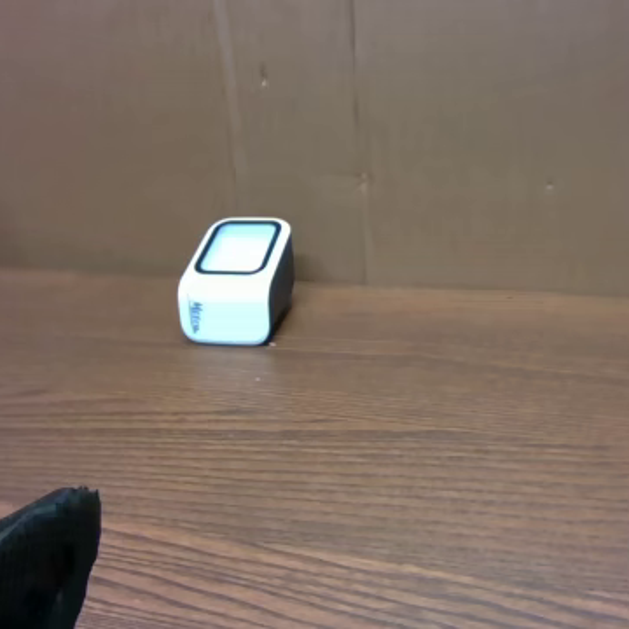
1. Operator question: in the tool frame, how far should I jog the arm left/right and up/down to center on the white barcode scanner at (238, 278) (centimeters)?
12.3 centimeters left, 11.5 centimeters down
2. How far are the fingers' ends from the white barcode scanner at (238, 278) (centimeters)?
approximately 44.2 centimeters
